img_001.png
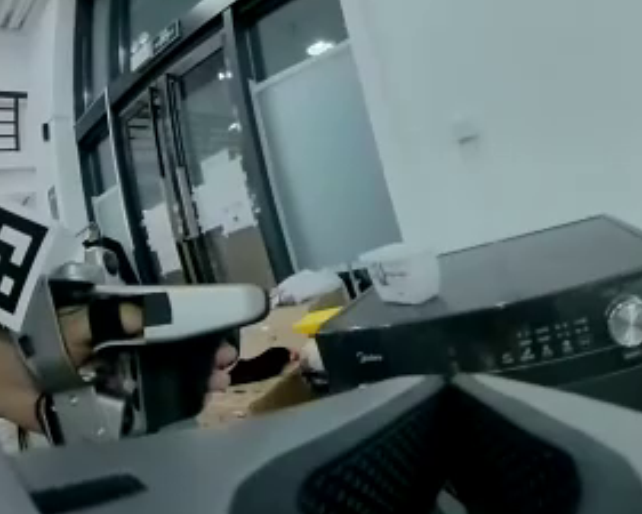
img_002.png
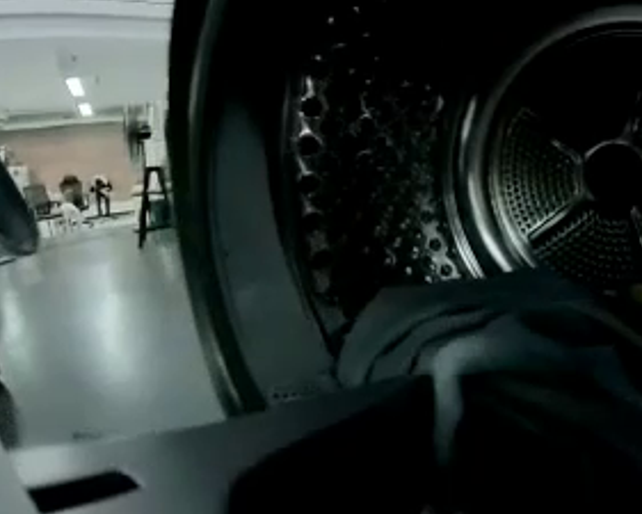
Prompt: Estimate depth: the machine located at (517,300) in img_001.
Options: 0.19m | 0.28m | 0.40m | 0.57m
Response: 0.40m

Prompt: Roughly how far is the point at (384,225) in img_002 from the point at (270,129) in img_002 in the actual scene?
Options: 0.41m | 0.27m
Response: 0.27m

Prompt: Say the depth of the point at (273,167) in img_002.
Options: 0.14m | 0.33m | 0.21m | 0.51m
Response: 0.33m

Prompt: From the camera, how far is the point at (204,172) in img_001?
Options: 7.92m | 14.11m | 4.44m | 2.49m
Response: 2.49m

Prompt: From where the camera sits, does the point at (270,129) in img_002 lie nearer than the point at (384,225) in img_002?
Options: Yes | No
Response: Yes

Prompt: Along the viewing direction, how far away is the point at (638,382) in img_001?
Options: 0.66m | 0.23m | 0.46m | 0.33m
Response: 0.33m

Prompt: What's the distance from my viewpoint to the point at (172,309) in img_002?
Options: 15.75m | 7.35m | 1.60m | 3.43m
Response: 1.60m

